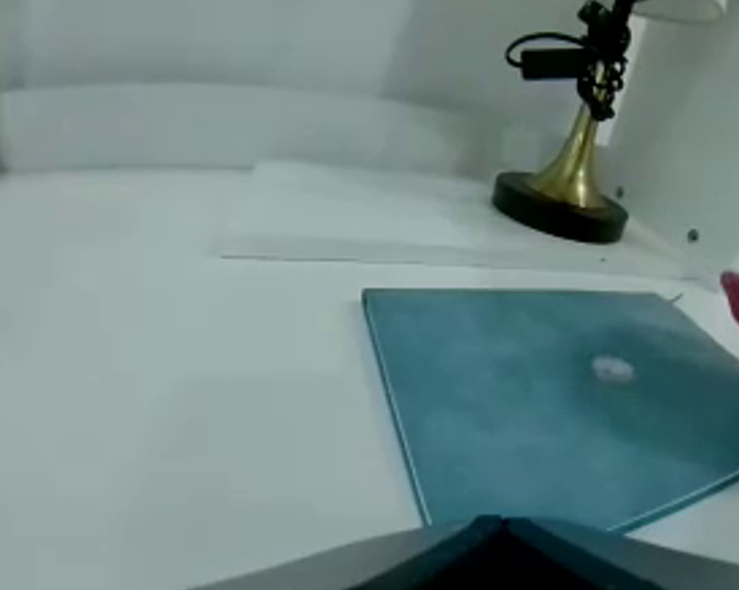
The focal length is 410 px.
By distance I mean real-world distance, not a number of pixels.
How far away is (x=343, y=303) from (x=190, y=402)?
3.59 inches

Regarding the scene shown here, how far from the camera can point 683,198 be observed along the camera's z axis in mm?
325

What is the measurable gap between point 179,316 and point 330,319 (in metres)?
0.069

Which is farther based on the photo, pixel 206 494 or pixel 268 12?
pixel 268 12

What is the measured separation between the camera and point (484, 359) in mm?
170

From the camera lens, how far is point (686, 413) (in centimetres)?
13.9

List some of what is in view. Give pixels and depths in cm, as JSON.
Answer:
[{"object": "lamp", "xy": [610, 20], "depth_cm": 25.8}]

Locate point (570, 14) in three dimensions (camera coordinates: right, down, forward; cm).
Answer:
(20.2, -32.2, 37.0)

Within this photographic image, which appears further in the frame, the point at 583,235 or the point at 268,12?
the point at 268,12

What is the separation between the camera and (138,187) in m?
0.343

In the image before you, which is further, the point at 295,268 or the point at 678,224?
the point at 678,224

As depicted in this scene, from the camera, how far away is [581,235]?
0.304m

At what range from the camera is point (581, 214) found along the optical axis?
30.3 cm

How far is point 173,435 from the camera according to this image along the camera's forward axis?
5.16 inches

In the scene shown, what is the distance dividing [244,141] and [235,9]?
0.125 metres

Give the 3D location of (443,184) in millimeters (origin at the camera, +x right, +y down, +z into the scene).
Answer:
(70, -111, 395)

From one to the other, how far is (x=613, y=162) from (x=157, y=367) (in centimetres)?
50.3

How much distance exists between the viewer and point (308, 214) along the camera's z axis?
28.8 cm
